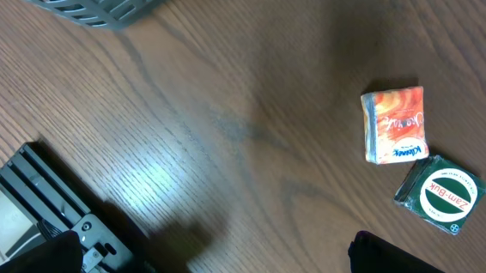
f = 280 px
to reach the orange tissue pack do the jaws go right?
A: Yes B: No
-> A
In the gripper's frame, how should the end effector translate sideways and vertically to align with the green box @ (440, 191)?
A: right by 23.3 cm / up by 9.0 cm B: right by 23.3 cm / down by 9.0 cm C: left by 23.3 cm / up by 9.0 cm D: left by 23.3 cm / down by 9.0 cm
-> B
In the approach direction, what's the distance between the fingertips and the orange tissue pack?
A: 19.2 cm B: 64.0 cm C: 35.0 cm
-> A
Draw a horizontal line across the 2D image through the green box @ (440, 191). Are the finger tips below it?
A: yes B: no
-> A
